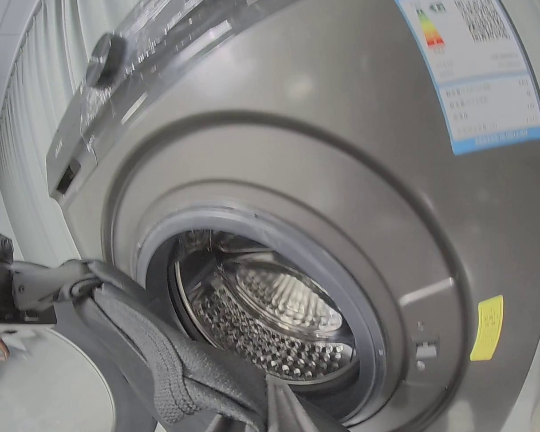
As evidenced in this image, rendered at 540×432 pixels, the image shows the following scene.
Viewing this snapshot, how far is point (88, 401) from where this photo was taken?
0.781ft

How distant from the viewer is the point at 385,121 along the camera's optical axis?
0.124m

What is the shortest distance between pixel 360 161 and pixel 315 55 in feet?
0.231

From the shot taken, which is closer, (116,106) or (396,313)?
(396,313)

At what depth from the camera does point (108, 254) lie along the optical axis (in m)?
0.300

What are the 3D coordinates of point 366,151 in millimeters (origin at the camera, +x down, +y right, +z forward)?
(-40, 58, 135)

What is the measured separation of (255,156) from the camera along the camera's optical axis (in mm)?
172

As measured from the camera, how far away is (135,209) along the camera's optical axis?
0.251 metres

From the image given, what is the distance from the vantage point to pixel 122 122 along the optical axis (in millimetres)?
204

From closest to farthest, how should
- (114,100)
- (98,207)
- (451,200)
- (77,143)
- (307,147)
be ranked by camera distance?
(451,200)
(307,147)
(114,100)
(77,143)
(98,207)

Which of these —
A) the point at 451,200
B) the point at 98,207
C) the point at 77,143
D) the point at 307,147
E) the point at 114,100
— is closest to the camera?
the point at 451,200

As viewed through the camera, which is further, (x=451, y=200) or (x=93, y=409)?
(x=93, y=409)

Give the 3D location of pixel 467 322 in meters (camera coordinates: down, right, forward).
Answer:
(0.070, 0.145, 0.125)

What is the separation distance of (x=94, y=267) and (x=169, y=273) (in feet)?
0.652

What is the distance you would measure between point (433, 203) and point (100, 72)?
293mm

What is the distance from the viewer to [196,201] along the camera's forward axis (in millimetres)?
206

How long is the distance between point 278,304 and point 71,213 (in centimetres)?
50.7

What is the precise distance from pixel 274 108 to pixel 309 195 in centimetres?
6.3

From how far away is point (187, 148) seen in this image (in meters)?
0.195

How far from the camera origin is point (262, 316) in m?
0.587

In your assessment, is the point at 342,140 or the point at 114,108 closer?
the point at 342,140

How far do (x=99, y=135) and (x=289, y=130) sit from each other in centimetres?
22.2

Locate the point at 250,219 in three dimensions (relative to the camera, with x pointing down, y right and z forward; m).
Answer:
(0.002, -0.015, 0.183)
